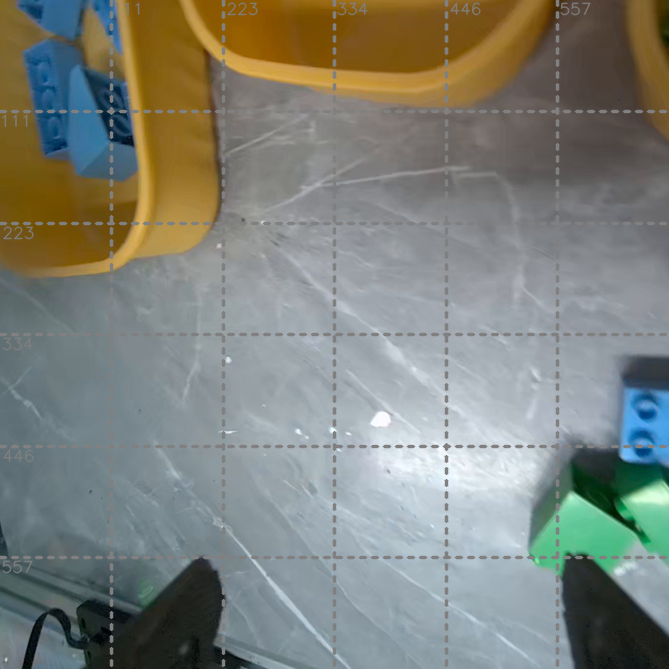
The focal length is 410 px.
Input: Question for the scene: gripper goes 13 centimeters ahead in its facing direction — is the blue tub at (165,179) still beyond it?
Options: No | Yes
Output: Yes
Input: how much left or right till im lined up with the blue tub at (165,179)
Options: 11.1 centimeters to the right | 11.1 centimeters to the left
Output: 11.1 centimeters to the left
